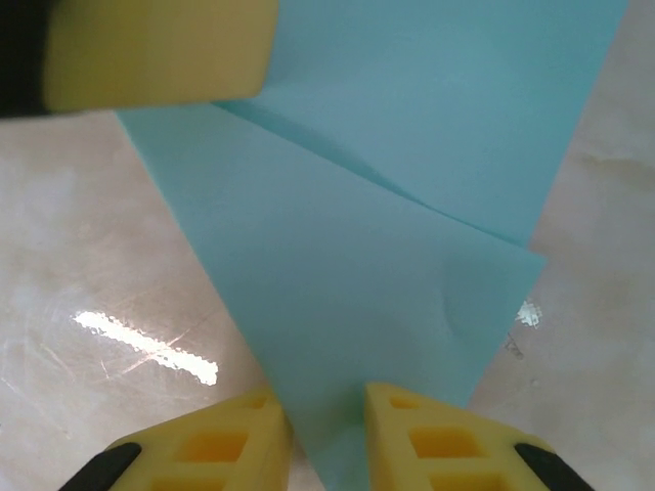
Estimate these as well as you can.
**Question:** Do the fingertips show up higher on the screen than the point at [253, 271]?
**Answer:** No

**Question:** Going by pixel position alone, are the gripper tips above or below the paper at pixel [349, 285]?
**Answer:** Below

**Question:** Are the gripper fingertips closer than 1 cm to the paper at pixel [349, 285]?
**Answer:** No

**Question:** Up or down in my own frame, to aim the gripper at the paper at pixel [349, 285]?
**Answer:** Up

